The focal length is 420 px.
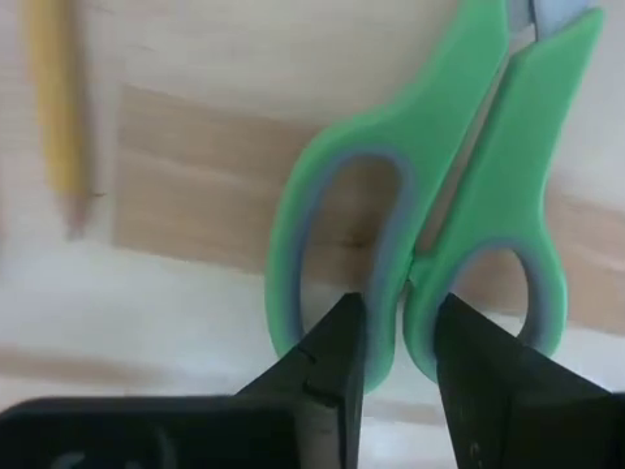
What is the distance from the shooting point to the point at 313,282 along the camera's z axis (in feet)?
0.370

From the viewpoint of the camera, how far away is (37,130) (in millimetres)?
96

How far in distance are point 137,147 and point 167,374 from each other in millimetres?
64

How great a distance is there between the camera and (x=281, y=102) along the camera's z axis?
9.5 cm

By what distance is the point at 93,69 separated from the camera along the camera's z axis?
9.2 cm

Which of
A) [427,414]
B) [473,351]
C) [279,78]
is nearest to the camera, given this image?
[473,351]

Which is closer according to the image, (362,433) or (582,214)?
(582,214)

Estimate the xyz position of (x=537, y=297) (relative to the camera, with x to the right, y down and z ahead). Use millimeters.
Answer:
(54, 15, 96)

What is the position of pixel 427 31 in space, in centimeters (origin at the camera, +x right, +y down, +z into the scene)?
(2.5, -4.4, 9.0)

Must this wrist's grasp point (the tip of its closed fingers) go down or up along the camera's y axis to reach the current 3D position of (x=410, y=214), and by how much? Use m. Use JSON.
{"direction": "up", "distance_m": 0.023}

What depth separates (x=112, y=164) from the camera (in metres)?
0.099

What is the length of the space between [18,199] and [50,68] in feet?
0.103

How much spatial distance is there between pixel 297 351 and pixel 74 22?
0.254 ft

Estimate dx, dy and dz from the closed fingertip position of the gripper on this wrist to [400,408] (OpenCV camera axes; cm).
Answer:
(0.7, 3.7, 2.5)

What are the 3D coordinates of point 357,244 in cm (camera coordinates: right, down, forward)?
(1.2, 0.3, 10.9)

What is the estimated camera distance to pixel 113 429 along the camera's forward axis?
0.037 m

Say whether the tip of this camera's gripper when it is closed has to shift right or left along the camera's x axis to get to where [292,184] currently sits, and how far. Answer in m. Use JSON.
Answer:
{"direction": "left", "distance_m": 0.026}

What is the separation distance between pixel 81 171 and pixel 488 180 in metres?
0.088

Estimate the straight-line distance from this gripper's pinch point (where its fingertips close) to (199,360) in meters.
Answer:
0.057

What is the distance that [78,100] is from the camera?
0.093 m

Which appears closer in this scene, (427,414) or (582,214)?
(582,214)

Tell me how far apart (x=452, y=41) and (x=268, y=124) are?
0.043m

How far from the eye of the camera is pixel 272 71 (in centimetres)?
9.3

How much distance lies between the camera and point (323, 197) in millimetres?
104

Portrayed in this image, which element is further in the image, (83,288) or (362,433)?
(362,433)

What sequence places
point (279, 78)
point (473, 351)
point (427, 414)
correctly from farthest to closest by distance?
1. point (427, 414)
2. point (279, 78)
3. point (473, 351)

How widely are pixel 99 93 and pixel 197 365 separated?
0.074m
